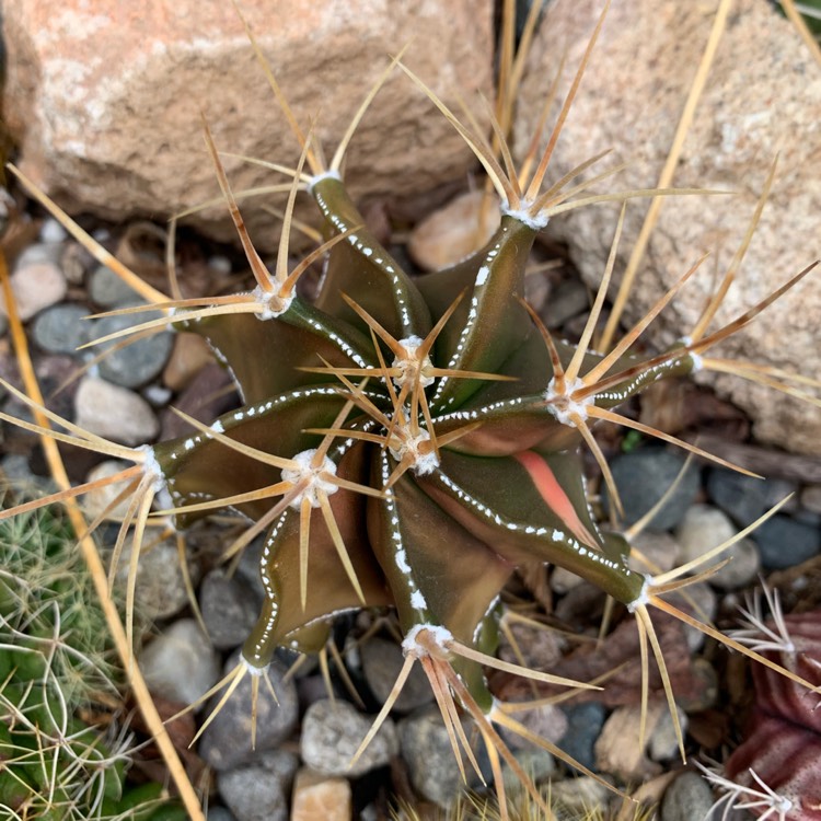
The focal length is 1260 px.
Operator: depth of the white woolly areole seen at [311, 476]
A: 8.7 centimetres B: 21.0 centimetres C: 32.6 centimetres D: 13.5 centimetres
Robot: B
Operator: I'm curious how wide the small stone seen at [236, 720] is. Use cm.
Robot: 1.8 centimetres
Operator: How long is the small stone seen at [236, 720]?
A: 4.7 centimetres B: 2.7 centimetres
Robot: B
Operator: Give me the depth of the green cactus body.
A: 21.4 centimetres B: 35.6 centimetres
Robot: A
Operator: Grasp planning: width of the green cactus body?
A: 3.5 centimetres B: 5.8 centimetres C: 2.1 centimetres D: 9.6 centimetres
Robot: D
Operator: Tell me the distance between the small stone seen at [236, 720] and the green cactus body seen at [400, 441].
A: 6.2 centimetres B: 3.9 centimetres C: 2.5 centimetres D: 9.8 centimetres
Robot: D
